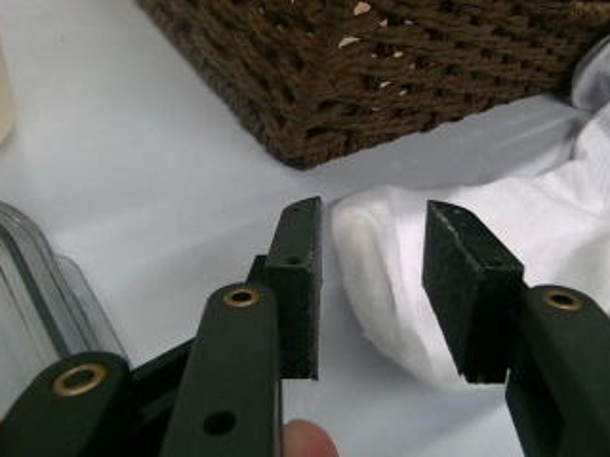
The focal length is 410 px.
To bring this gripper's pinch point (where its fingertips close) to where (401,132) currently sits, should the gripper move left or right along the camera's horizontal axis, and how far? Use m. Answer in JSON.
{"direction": "right", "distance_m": 0.027}

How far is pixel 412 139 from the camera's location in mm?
198

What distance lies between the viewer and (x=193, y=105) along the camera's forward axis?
171 millimetres

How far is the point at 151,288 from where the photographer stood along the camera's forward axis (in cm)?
11.6

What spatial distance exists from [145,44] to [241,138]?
2.74 inches

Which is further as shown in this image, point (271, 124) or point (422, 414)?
point (271, 124)

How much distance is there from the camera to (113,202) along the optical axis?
13.1 cm

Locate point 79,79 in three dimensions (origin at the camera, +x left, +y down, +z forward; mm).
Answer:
(86, -58, 163)

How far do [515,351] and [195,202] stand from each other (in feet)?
0.345

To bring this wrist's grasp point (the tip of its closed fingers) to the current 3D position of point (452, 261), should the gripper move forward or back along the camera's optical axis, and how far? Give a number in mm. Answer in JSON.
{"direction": "back", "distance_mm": 30}

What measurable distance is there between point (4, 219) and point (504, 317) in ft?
0.418

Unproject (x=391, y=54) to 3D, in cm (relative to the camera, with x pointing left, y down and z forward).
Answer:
(-3.1, -6.2, 14.4)

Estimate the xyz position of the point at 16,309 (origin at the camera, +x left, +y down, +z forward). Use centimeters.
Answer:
(7.0, 2.0, 10.4)

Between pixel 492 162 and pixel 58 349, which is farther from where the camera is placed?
pixel 492 162

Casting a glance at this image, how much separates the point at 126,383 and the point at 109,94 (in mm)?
136

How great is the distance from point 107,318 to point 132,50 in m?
0.129

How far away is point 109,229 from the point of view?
4.92 inches

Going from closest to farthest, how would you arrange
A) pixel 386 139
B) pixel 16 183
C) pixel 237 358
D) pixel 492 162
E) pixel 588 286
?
pixel 237 358, pixel 16 183, pixel 588 286, pixel 386 139, pixel 492 162

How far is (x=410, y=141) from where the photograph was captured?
0.643 ft

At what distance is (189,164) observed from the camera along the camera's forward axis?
150 mm

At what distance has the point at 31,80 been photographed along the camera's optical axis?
156 millimetres

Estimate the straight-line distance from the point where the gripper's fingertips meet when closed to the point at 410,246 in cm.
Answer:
2.2

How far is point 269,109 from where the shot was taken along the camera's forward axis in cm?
15.3

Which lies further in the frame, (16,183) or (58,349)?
(16,183)

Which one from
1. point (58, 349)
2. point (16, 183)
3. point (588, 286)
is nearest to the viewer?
point (58, 349)

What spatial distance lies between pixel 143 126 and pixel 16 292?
0.074m

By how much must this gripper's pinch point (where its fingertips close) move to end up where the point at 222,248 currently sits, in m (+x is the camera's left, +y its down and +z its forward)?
(0.044, 0.000, 0.019)
